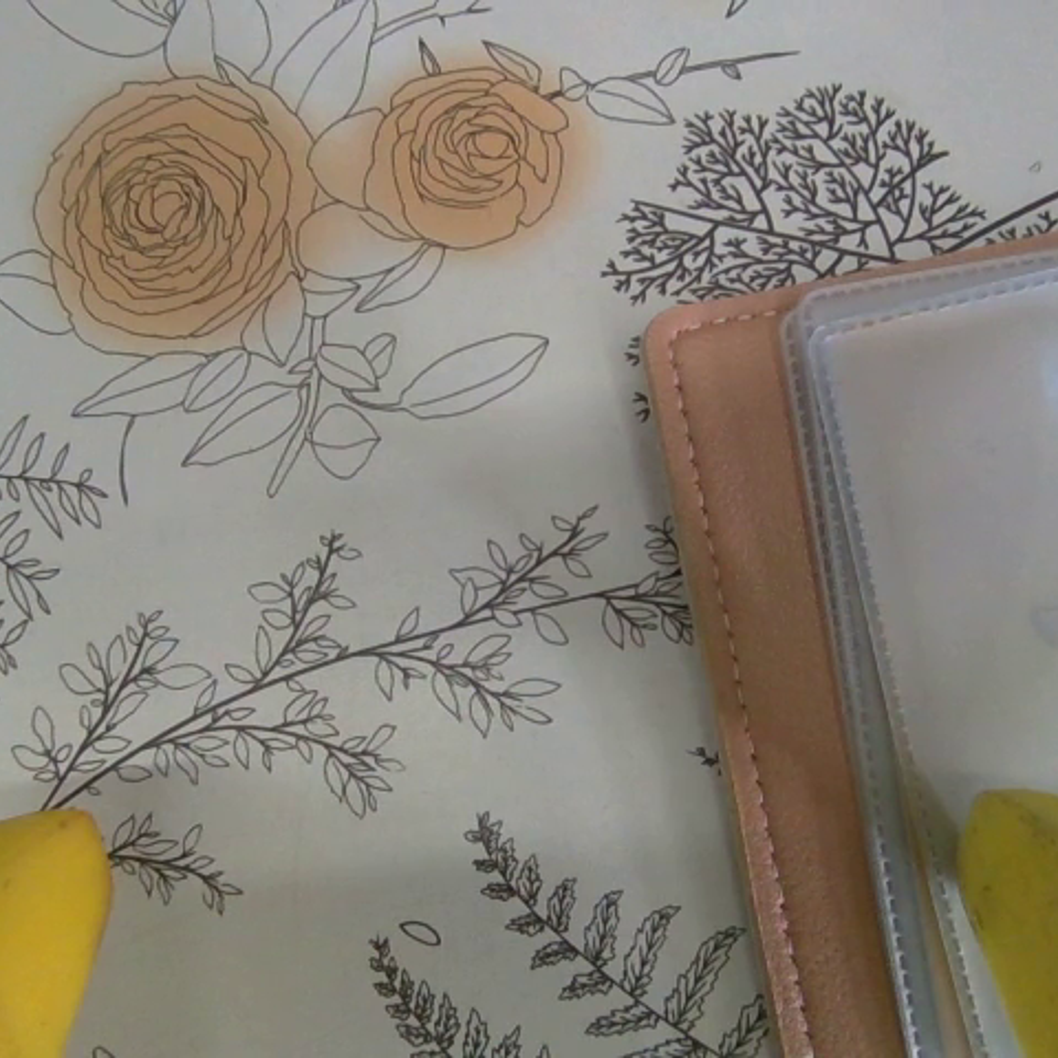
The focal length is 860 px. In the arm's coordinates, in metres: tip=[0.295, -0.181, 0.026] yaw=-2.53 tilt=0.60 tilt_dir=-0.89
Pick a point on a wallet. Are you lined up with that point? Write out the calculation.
Wallet: pixel (862, 986)
Where the gripper would land, going straight down: (535, 823)
Error right in the image ≈ 0.037 m
Error up in the image ≈ -0.019 m
Image right, in the arm's axes = (cos(yaw), sin(yaw)) = (cos(-2.53), sin(-2.53)) = (-0.819, -0.574)
Image up, in the arm's axes = (-sin(yaw), cos(yaw)) = (0.574, -0.819)
Move = error right × image right + error up × image up = 0.037 × (-0.819, -0.574) + (-0.019) × (0.574, -0.819) = (-0.041, -0.006) m
Target = tip + move = (0.295, -0.181) + (-0.041, -0.006) = (0.254, -0.187) m
Length of the move = √((-0.041)² + (-0.006)²) = 0.041 m
Lined up (within 0.02 m)? 0.041 ≥ 0.02, so no
